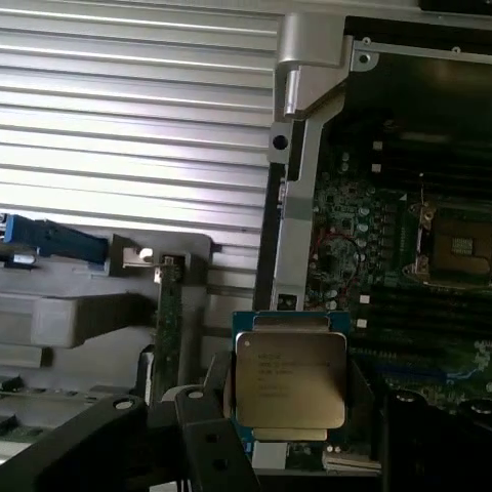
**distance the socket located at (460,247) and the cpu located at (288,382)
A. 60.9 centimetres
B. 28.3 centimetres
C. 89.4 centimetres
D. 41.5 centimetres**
B. 28.3 centimetres

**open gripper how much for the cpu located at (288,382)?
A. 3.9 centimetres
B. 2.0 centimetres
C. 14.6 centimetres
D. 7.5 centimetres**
A. 3.9 centimetres

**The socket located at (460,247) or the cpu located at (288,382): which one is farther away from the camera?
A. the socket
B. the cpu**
A. the socket

